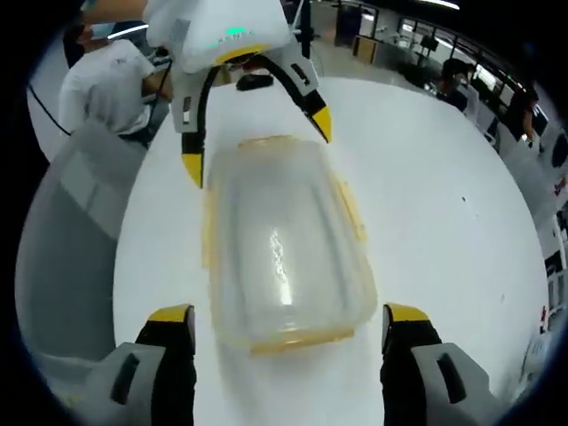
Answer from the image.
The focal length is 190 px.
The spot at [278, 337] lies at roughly 6 inches from the camera.
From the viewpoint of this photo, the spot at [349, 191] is 9 inches away.
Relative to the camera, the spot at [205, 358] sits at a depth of 6 inches.
